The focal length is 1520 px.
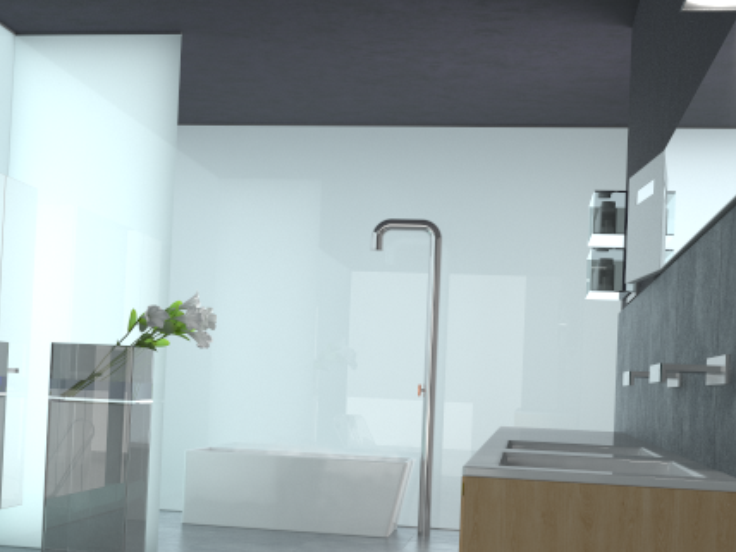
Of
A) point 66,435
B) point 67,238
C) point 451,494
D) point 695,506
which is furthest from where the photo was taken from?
point 451,494

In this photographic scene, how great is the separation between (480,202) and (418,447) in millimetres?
2369

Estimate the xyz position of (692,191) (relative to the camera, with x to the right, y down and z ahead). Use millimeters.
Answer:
(1147, -298, 5683)

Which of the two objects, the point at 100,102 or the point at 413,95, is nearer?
the point at 100,102

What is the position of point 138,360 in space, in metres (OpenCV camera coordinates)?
(-1.54, 0.57, 10.17)

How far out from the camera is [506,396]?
14.4m

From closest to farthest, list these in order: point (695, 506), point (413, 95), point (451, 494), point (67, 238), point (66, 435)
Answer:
point (695, 506)
point (66, 435)
point (67, 238)
point (413, 95)
point (451, 494)

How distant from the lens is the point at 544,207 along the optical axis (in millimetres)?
14476

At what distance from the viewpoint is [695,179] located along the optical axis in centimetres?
558

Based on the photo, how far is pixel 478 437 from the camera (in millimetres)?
14370

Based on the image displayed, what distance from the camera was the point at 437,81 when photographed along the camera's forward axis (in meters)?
12.6

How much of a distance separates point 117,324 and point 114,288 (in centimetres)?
26

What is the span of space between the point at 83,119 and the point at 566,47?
351cm

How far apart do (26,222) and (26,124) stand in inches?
42.8

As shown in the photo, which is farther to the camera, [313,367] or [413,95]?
[313,367]

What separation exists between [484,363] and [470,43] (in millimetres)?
4059

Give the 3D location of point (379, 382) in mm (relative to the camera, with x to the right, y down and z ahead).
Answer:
(98, 1008, 14504)

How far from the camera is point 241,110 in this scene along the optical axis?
1413 cm

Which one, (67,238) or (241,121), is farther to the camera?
(241,121)

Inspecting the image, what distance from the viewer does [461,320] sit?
14468 millimetres

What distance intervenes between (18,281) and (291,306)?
4.79 meters

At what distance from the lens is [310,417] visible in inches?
573

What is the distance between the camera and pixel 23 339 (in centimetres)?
1029
